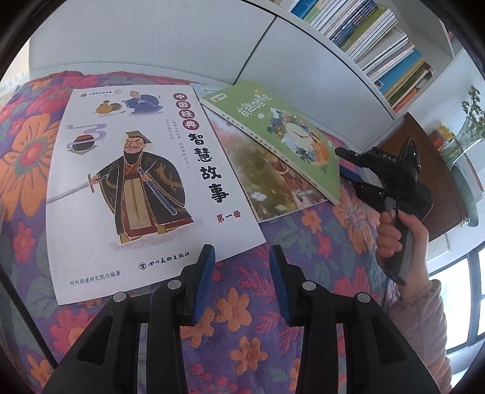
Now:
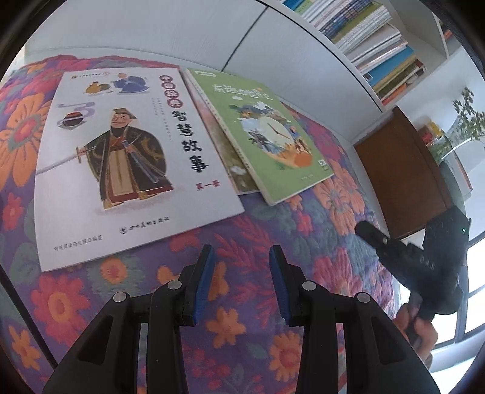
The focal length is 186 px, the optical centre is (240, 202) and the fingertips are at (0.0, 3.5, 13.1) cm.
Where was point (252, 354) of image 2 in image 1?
[273, 377]
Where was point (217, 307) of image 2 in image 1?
[240, 337]
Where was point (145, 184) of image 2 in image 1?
[163, 216]
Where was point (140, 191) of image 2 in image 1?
[159, 224]
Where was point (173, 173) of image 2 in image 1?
[192, 204]
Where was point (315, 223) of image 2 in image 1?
[334, 244]
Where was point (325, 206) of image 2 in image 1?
[343, 225]
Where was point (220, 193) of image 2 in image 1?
[241, 223]
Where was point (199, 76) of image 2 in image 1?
[213, 94]
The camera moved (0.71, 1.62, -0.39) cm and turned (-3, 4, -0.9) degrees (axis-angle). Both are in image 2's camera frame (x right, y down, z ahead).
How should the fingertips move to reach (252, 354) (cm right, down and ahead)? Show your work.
Same point in image 1: (273, 377)
Lens distortion: too large to triangulate
Depth ~ 10.7 cm
Right of the camera ~ 0.9 cm
Down from the camera ~ 11.6 cm
Offset = (right, down, depth) - fingertips = (0.9, 11.6, 10.7) - (0.0, 3.5, 13.1) = (0.9, 8.1, -2.4) cm
Would closing now pinch that exact spot? no
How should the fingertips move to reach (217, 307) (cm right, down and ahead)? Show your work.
Same point in image 1: (240, 337)
Lens distortion: too large to triangulate
Depth ~ 11.5 cm
Right of the camera ~ -1.6 cm
Down from the camera ~ 7.4 cm
Offset = (right, down, depth) - fingertips = (-1.6, 7.4, 11.5) - (0.0, 3.5, 13.1) = (-1.6, 3.9, -1.6) cm
Would closing now pinch that exact spot? no
